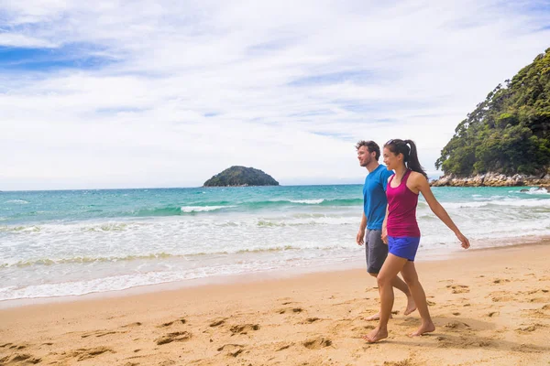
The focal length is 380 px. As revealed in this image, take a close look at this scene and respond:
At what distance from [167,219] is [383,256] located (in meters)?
17.1

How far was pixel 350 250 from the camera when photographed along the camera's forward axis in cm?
960

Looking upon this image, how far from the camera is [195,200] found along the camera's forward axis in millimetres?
40906

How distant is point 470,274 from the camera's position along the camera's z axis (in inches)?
258

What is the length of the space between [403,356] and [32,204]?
143 feet

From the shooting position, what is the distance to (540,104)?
53.7 meters

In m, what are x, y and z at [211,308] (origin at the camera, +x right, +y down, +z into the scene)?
(-0.86, 1.71, 5.11)

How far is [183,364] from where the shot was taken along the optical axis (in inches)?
128

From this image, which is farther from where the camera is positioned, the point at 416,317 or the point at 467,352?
the point at 416,317

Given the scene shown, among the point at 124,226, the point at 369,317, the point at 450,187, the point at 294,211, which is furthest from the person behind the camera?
the point at 450,187

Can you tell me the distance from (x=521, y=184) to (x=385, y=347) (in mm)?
59230

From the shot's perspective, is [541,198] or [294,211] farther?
[541,198]

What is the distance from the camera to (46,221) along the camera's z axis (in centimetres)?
2027

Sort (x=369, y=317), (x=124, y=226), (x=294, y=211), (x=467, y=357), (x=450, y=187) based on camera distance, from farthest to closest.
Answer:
1. (x=450, y=187)
2. (x=294, y=211)
3. (x=124, y=226)
4. (x=369, y=317)
5. (x=467, y=357)

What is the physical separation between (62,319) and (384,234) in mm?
4285

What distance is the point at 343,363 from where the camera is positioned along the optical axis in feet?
9.92

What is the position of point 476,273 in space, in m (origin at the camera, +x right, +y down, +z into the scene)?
(3.57, 1.60, 6.69)

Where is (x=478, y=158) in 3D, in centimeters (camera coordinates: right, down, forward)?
(3224, -384, 5962)

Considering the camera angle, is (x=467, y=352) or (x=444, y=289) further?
(x=444, y=289)

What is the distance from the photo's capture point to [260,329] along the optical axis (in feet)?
13.3

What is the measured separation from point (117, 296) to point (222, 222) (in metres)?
9.93

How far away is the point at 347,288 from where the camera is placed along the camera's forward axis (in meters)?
5.91

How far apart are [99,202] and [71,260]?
32.1m
